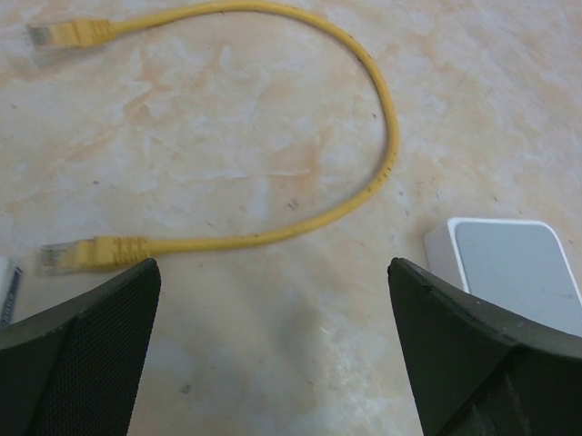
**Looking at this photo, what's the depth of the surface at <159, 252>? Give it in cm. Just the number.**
17.3

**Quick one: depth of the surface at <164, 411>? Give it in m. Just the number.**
0.152

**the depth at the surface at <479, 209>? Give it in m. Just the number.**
0.241

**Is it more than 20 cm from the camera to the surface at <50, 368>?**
No.

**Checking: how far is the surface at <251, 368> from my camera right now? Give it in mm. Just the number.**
168

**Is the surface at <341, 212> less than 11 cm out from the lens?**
No.

